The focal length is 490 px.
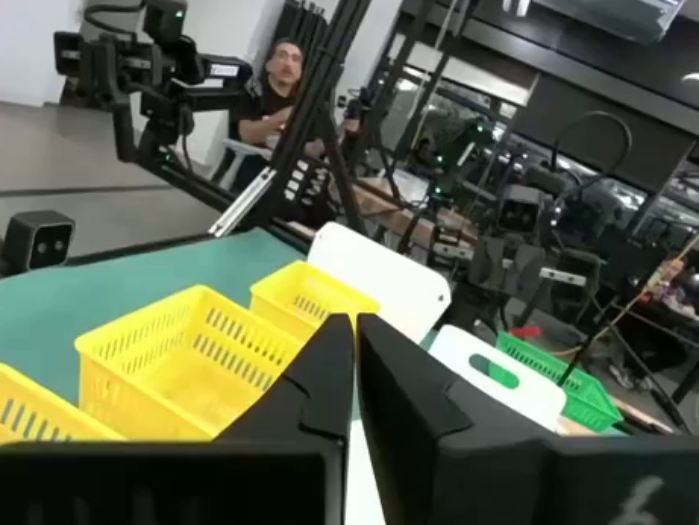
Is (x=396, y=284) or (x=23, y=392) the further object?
(x=396, y=284)

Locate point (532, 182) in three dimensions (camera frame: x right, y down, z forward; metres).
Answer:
(0.224, -0.098, 0.620)

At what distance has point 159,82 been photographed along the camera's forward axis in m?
0.78

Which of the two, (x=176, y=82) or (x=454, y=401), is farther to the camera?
(x=176, y=82)

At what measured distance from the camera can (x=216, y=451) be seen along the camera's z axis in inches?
1.39

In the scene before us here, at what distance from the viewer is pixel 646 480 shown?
38mm

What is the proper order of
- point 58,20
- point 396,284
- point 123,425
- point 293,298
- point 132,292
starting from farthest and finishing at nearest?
point 58,20 > point 396,284 > point 293,298 > point 132,292 > point 123,425

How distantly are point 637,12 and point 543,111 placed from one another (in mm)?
900

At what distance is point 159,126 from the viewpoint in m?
0.83

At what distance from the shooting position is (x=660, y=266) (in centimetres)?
366.8

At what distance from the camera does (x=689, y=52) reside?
387.4cm

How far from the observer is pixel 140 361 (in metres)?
0.34

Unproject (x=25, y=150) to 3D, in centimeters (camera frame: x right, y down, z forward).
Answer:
(-184.7, -63.5, 266.5)

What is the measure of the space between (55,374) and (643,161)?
4519 mm

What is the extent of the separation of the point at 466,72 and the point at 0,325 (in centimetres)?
441.4

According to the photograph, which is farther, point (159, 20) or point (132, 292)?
point (159, 20)

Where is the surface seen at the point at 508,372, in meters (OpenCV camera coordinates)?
(0.173, 0.120, 0.553)

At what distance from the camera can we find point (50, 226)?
387 millimetres

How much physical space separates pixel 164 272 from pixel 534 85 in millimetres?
4262

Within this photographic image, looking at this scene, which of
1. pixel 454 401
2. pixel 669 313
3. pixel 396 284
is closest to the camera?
pixel 454 401

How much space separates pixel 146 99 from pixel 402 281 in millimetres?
528

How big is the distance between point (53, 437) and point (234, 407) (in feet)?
0.52

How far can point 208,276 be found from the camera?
0.55 metres
